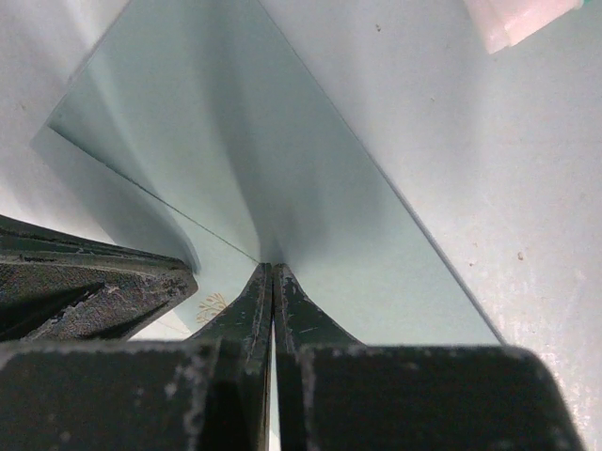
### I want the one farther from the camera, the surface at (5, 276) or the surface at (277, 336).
surface at (5, 276)

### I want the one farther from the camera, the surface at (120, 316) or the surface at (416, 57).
surface at (120, 316)

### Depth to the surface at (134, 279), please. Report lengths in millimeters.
140

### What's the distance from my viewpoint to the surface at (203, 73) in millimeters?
125

